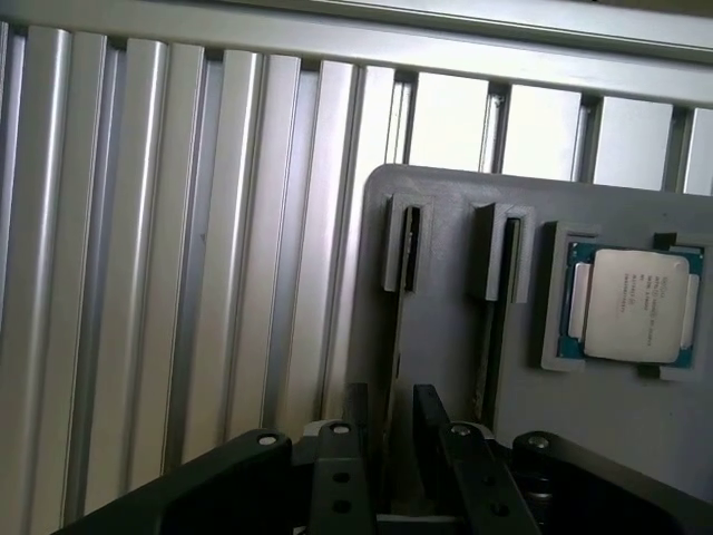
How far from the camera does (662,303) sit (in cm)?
16.5

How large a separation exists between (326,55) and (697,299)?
17.8 centimetres

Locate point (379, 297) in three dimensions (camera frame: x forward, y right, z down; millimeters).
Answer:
(180, 10, 10)

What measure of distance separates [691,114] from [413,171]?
0.409 ft

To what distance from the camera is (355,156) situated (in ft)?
0.60

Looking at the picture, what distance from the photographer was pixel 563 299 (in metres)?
0.17

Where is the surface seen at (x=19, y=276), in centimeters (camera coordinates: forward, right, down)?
(18.3, -14.2, 0.2)

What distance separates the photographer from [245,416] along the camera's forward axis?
0.19 metres

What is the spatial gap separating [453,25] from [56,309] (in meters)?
0.21

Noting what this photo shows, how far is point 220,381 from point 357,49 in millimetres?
151

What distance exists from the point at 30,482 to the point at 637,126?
0.30m

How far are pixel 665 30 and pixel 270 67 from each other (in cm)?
16.8

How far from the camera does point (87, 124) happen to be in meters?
0.18

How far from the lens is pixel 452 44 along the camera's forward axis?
0.18 metres

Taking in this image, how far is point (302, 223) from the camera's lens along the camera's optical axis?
18.6cm

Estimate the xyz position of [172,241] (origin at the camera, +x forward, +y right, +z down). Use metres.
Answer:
(0.184, -0.077, -0.013)

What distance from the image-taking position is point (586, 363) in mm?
179

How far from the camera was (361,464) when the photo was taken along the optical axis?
0.09 metres
